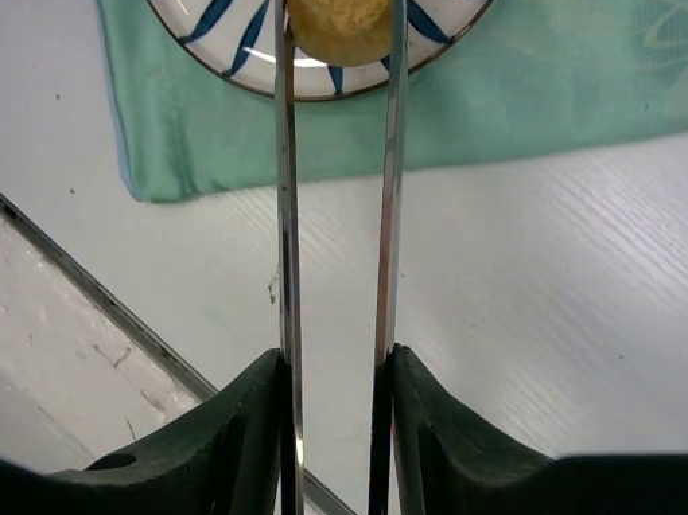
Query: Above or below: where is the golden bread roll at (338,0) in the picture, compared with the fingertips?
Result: Above
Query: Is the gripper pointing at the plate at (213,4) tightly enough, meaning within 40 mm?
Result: No
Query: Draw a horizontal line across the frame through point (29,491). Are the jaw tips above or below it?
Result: Above
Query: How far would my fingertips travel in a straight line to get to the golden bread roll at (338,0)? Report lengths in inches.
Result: 4.3 in
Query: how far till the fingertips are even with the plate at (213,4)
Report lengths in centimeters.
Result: 19.8 cm
